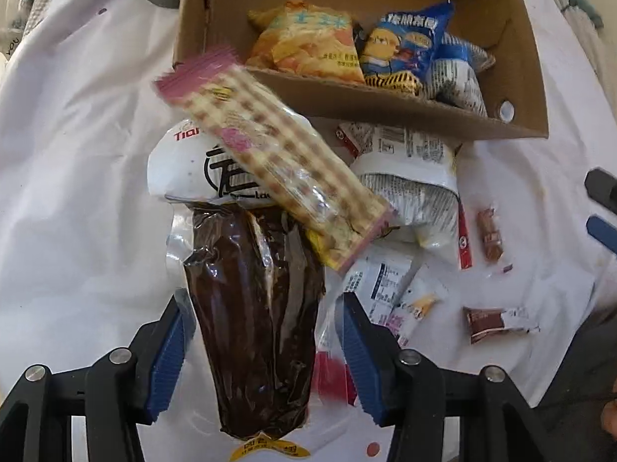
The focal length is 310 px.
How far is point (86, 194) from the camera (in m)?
0.180
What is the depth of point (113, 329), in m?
0.162
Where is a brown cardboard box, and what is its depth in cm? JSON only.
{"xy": [362, 108], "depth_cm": 17.5}
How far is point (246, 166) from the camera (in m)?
0.099
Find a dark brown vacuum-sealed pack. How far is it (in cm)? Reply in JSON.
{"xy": [258, 322], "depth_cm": 9.2}
